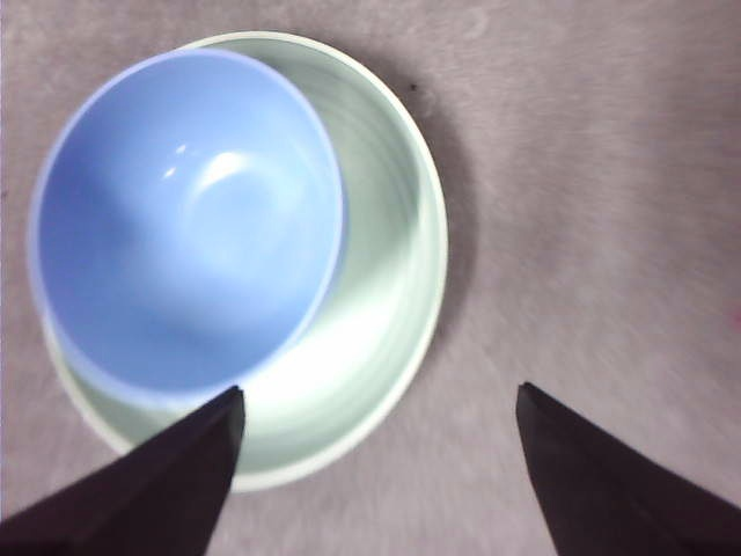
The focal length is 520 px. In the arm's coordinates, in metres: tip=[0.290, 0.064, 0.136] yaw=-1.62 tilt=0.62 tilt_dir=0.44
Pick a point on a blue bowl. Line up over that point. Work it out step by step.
Blue bowl: at (186, 234)
Spot straight below the gripper: (460, 385)
Offset right in the image ≈ -0.137 m
Offset up in the image ≈ 0.073 m
Image right, in the arm's axes = (cos(yaw), sin(yaw)) = (cos(-1.62), sin(-1.62)) = (-0.049, -0.999)
Image up, in the arm's axes = (-sin(yaw), cos(yaw)) = (0.999, -0.049)
Move = offset right * image right + offset up * image up = -0.137 * (-0.049, -0.999) + 0.073 * (0.999, -0.049) = (0.080, 0.133) m
New position = tip + move = (0.290, 0.064) + (0.080, 0.133) = (0.370, 0.197) m
Length of the move = sqrt(0.080^2 + 0.133^2) = 0.155 m
Already lined up (within 0.02 m)? 0.155 >= 0.02, so no
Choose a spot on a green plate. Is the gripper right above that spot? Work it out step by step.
Green plate: at (328, 393)
Spot straight below the gripper: (460, 385)
Offset right in the image ≈ -0.058 m
Offset up in the image ≈ -0.004 m
Image right, in the arm's axes = (cos(yaw), sin(yaw)) = (cos(-1.62), sin(-1.62)) = (-0.049, -0.999)
Image up, in the arm's axes = (-sin(yaw), cos(yaw)) = (0.999, -0.049)
Move = offset right * image right + offset up * image up = -0.058 * (-0.049, -0.999) + (-0.004) * (0.999, -0.049) = (-0.001, 0.058) m
New position = tip + move = (0.290, 0.064) + (-0.001, 0.058) = (0.289, 0.122) m
Length of the move = sqrt((-0.001)^2 + 0.058^2) = 0.058 m
Lined up (within 0.02 m)? 0.058 >= 0.02, so no
